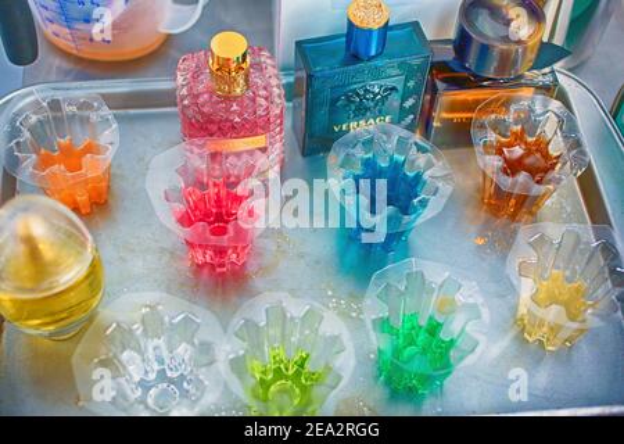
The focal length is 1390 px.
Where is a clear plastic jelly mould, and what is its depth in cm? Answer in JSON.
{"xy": [150, 358], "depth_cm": 80.9}
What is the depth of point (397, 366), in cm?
80.1
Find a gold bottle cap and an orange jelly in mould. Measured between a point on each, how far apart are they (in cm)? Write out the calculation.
Gold bottle cap: at (229, 63), depth ≈ 81.4 cm
Orange jelly in mould: at (75, 174), depth ≈ 83.8 cm
Difference in the image plane ≈ 11.4 cm
Depth difference = 83.8 − 81.4 = 2.4 cm
Distance = √(difference in the image plane² + depth difference²) = √(11.4² + 2.4²) = 11.6 cm
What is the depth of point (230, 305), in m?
0.836
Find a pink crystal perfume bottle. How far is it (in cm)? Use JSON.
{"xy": [233, 97], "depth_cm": 83.9}
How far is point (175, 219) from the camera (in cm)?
83.3
